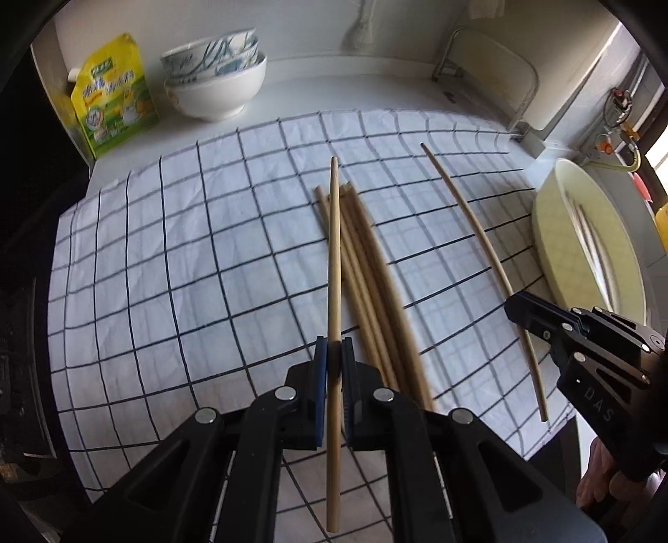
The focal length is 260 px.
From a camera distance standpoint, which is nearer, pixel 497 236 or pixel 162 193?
pixel 162 193

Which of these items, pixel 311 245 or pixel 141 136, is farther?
pixel 141 136

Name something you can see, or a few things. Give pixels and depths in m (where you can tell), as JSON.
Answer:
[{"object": "yellow-green pouch", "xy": [113, 96]}, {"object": "checked cloth", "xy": [188, 272], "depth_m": 0.189}]

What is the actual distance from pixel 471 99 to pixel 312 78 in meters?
0.299

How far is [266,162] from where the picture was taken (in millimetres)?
236

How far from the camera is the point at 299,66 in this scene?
309 millimetres

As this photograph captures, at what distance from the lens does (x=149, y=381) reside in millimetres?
152

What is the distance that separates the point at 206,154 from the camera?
0.735 feet

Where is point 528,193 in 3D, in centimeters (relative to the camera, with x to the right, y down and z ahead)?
(29.0, -12.9, 28.3)

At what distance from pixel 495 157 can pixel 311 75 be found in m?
0.329

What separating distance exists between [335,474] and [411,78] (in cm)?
59.6

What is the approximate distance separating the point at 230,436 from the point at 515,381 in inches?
9.48

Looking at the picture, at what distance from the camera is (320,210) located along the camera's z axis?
0.733ft

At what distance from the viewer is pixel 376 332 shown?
0.185m

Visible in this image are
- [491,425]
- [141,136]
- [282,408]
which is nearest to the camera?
[282,408]

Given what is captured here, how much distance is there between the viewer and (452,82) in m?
0.371

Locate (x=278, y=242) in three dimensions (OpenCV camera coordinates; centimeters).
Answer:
(-4.5, -3.1, 20.7)

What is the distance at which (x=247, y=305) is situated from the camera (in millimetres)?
185
